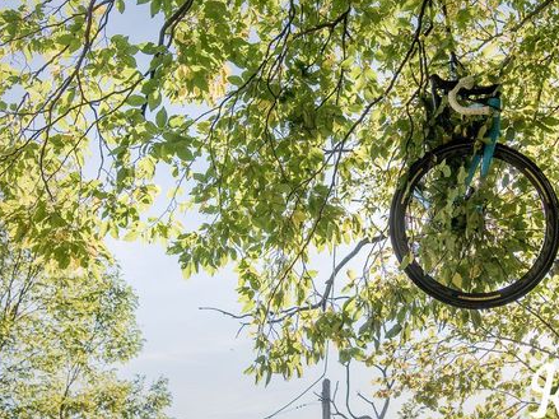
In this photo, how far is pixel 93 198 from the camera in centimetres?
572

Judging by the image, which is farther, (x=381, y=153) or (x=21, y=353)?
(x=21, y=353)

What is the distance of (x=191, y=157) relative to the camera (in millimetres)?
4221

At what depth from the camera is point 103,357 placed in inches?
561

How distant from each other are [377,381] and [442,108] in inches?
266

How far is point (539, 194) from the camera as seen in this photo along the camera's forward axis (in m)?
3.20

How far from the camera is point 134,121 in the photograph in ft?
15.2

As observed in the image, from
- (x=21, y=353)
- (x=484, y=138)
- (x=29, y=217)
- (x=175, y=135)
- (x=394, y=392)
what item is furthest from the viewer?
(x=21, y=353)

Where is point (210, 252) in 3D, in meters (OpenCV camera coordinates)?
(-0.51, 0.32, 5.25)

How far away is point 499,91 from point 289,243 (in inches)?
79.8

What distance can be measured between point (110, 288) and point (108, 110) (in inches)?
366

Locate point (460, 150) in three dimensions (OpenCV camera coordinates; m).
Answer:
(0.87, -0.28, 3.30)

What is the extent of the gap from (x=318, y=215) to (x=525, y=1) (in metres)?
4.18

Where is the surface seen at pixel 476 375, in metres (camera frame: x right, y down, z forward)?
(2.51, 2.11, 8.81)

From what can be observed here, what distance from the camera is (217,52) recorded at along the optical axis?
495 cm

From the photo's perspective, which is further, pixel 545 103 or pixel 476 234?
pixel 545 103

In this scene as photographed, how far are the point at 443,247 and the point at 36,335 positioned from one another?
11712 mm

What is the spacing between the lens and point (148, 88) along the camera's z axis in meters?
4.29

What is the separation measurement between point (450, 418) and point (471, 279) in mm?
5784

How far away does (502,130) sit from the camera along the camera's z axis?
4.39 metres

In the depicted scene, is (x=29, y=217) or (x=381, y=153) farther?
(x=29, y=217)

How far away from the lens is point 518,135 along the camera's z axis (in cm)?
448

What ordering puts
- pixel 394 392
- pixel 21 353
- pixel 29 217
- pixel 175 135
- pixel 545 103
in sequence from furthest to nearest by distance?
pixel 21 353 > pixel 394 392 > pixel 545 103 > pixel 29 217 > pixel 175 135
